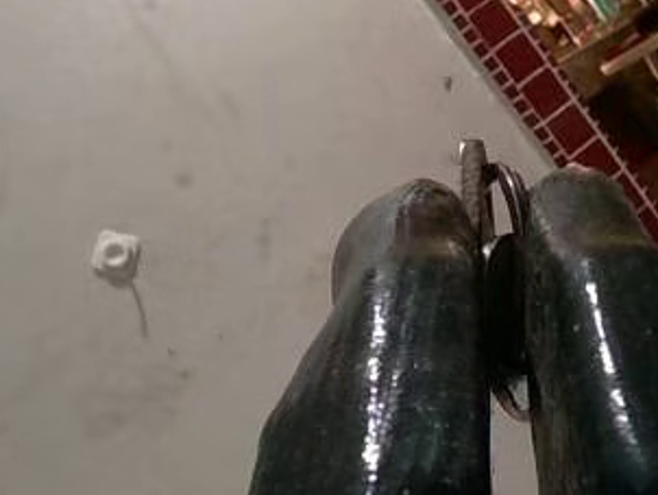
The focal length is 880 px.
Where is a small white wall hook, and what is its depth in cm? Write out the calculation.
Location: (114, 254)
Endpoints: (109, 285), (122, 232)
Size in pixels = √((122 - 109)² + (285 - 232)²) = 55 px
True size ≈ 5.5 cm
Depth = focal length · true size / size in pixels = 880 · 5.5 / 55 = 88.0 cm
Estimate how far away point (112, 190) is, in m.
0.893
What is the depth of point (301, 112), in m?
0.932
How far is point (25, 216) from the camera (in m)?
0.877
